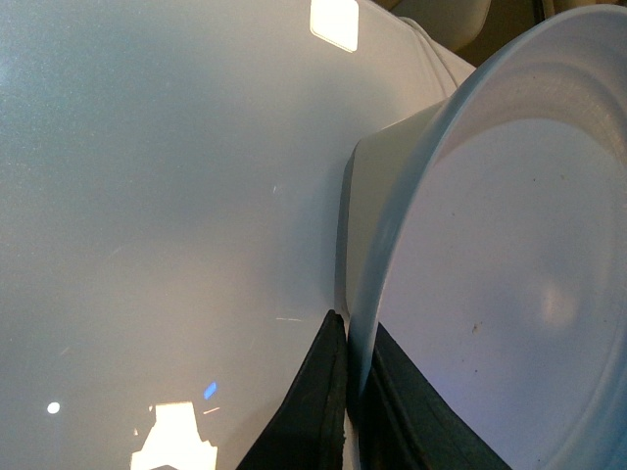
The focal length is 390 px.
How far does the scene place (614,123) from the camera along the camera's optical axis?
0.498ft

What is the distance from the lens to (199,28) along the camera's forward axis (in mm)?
399

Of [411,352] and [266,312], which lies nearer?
[411,352]

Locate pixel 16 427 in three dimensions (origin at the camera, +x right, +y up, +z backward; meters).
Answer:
(-0.213, -0.134, -0.278)

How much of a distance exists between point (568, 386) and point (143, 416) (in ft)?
1.02

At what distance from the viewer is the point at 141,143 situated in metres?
0.35

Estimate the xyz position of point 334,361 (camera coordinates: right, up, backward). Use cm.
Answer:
(0.4, -2.5, -7.9)

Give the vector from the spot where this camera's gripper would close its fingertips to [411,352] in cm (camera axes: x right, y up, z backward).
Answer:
(2.2, -1.4, -2.2)

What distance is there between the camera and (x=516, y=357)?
15.2 centimetres

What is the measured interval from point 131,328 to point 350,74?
371mm

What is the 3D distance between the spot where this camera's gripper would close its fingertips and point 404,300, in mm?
26

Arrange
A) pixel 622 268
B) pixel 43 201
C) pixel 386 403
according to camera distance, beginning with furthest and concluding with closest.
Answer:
pixel 43 201 > pixel 622 268 > pixel 386 403

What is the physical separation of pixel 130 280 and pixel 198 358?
93 mm

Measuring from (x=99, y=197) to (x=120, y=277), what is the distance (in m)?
0.07

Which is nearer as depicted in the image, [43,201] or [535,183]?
[535,183]

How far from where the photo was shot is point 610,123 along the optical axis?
0.15 meters

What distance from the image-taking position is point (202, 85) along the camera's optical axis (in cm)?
39.3

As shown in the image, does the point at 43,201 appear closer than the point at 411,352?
No

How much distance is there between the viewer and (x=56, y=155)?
314 mm

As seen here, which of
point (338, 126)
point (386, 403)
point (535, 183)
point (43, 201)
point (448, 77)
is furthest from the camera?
point (448, 77)

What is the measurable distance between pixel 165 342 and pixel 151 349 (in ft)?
0.04

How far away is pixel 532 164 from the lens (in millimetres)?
142

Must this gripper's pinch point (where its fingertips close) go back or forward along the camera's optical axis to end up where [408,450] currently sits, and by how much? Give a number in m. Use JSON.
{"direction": "back", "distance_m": 0.040}

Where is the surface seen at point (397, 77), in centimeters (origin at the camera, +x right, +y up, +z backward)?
(10.9, 21.2, -50.7)

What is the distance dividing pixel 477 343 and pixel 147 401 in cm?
29.3

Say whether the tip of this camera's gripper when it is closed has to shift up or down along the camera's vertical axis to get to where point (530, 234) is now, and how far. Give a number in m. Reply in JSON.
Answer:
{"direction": "up", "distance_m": 0.024}

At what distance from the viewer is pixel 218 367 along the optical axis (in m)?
0.37
